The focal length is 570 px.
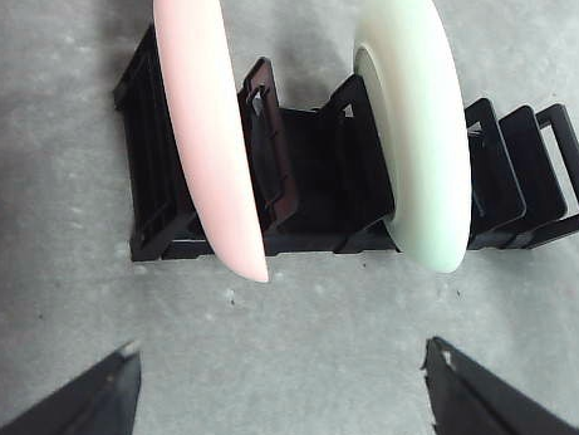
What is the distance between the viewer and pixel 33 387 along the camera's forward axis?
302 millimetres

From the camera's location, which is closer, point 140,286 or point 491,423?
point 491,423

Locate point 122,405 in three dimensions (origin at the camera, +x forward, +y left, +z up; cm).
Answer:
(10.9, 3.2, -3.6)

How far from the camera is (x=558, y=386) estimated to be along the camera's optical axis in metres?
0.512

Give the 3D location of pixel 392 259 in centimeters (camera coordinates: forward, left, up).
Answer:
(46.8, -8.5, -3.5)

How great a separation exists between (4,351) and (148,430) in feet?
0.294

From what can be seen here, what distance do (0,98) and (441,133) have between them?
0.862ft

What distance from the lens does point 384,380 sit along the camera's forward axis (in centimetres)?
41.8

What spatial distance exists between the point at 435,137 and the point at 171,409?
0.216 meters

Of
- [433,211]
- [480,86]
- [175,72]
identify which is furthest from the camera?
[480,86]

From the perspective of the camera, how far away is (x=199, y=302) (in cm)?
36.8

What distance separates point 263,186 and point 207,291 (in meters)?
0.079

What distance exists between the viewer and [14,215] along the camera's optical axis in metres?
0.329

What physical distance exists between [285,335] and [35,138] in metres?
0.205

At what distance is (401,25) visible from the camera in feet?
1.039

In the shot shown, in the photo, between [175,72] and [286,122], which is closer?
[175,72]

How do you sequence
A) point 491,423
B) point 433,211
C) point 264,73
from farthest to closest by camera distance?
point 264,73 > point 433,211 > point 491,423

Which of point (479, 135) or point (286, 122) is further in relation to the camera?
point (479, 135)

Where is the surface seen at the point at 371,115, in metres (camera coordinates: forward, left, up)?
(0.393, -0.056, 0.070)

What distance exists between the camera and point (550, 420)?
8.7 cm

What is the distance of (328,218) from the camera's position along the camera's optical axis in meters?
0.427

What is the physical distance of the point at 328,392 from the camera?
1.283 feet

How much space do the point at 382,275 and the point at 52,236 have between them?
9.76 inches
